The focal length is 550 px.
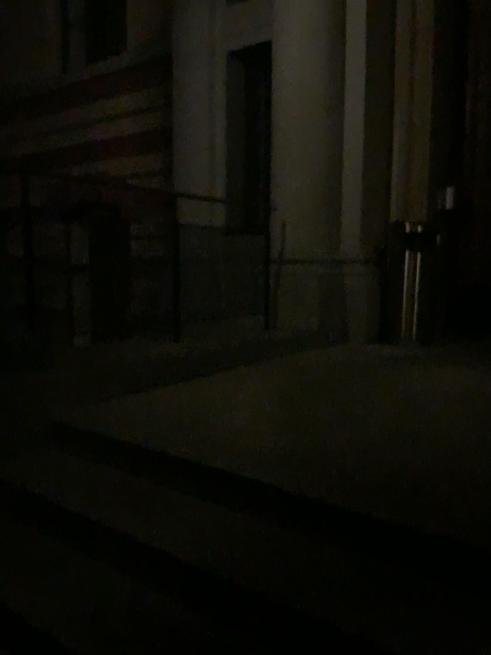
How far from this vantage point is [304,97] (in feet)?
15.1

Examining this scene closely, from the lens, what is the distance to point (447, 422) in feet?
7.99

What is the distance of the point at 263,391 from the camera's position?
2980 mm

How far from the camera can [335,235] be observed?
4867 mm

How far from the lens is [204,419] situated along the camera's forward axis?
246cm

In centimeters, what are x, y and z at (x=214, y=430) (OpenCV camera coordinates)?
(-12, 45, 229)

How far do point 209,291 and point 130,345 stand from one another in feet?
3.35

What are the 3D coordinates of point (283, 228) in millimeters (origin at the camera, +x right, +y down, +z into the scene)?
(337, -792, 4719)

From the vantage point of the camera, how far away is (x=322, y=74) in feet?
15.3

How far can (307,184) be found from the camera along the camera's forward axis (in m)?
4.72

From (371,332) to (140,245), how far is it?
2.16 m

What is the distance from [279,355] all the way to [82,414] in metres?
1.69

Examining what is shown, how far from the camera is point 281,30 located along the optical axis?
14.9 feet

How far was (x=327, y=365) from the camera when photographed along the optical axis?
12.0 feet

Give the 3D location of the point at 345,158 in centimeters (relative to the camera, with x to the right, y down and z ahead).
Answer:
(87, -140, 477)
